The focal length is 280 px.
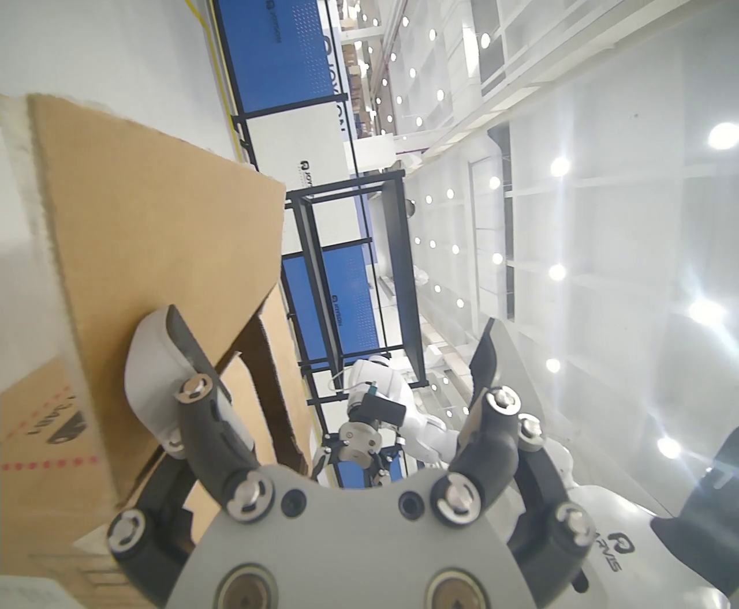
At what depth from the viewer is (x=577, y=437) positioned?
4.251 meters

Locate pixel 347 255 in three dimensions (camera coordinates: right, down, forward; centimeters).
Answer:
(-6.1, -60.4, 311.7)

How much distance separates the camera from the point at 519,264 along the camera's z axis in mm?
4704

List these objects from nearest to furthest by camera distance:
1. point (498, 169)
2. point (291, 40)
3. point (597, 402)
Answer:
point (291, 40) → point (597, 402) → point (498, 169)

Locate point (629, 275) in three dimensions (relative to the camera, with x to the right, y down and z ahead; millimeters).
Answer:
(3554, -432, 3354)

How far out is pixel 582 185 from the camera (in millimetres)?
3629

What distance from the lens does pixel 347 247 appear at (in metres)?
3.088

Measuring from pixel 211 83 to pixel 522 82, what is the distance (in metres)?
3.828

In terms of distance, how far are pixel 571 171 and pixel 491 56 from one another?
2018 millimetres

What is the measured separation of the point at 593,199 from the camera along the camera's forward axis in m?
3.555

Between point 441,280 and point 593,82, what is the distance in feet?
13.367

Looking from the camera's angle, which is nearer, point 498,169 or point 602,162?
point 602,162

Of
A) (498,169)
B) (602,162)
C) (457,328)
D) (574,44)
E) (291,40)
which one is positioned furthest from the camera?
(457,328)

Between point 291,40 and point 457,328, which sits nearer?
point 291,40

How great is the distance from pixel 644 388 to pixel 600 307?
1191mm

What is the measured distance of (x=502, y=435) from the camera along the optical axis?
0.073 metres

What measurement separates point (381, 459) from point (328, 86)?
312.0 centimetres

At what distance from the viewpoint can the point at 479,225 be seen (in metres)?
5.284

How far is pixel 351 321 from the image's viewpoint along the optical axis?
11.043ft

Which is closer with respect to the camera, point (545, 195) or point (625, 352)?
point (625, 352)

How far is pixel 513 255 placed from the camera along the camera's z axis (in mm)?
4763

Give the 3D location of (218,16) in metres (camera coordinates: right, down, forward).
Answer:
(-1.183, -2.575, 2.205)

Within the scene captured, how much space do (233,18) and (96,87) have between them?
2.074 meters
